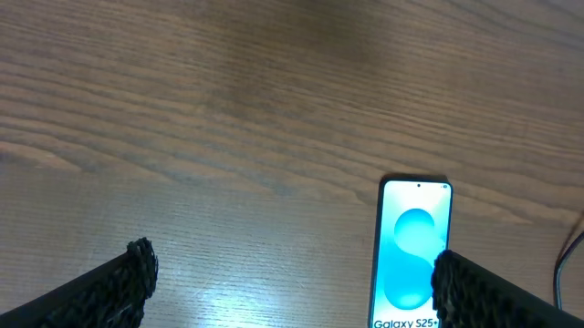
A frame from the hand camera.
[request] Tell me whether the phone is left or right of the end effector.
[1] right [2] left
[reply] 1
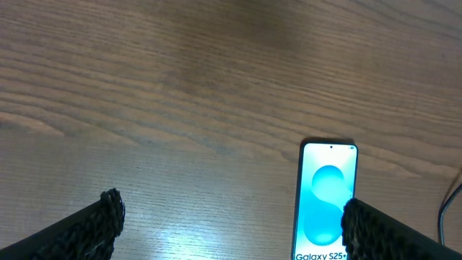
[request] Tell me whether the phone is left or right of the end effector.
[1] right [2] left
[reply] 1
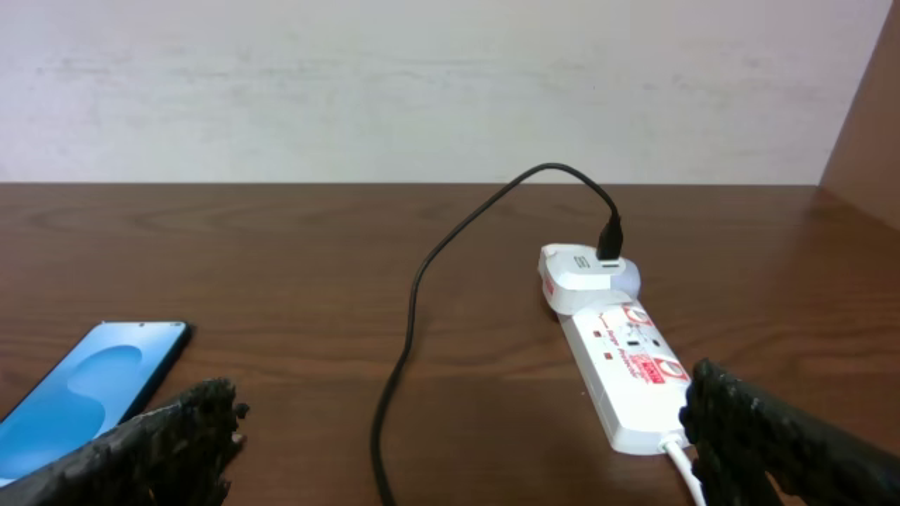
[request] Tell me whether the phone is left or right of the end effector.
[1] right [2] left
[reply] 2
